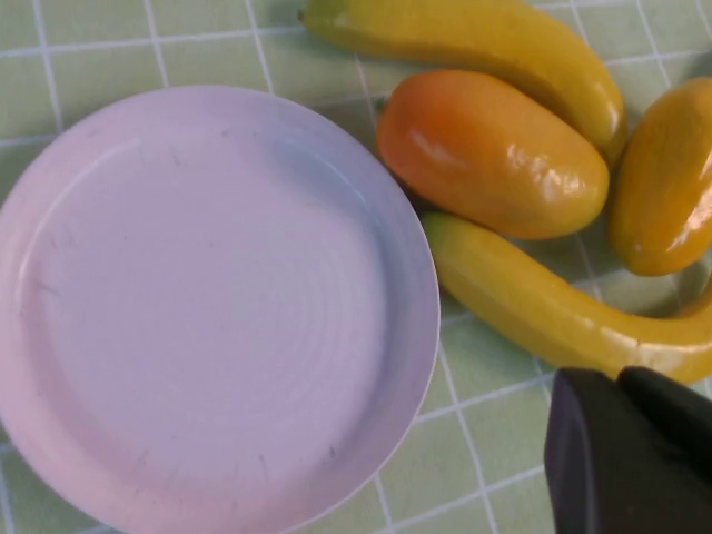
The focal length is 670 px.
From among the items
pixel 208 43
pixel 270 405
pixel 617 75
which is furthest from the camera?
pixel 617 75

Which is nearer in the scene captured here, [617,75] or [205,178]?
[205,178]

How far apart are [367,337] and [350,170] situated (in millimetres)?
78

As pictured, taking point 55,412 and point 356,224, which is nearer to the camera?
point 55,412

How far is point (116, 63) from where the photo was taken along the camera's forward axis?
1.008ft

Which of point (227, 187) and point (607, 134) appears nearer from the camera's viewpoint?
point (227, 187)

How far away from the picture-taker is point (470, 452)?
0.31 m

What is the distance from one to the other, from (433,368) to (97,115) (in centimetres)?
17.8

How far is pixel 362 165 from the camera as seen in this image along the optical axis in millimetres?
311

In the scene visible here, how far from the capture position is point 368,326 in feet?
1.01

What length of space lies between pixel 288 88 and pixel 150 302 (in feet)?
0.41

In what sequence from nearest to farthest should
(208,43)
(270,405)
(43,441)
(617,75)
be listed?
(43,441)
(270,405)
(208,43)
(617,75)

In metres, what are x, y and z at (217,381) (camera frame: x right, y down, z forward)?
(-0.057, 0.044, 0.285)

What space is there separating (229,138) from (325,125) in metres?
0.04

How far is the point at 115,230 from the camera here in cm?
28.7

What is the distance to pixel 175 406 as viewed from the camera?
0.28m

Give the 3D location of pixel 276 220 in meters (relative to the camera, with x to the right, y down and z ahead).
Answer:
(-0.035, -0.026, 0.309)

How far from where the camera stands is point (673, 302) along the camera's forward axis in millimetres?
361

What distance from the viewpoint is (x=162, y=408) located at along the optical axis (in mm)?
277

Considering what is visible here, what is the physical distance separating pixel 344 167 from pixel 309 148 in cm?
1.8

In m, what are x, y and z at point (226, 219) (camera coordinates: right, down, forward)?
(-0.056, -0.026, 0.302)

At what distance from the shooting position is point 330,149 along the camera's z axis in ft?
1.02

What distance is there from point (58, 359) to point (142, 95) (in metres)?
0.11
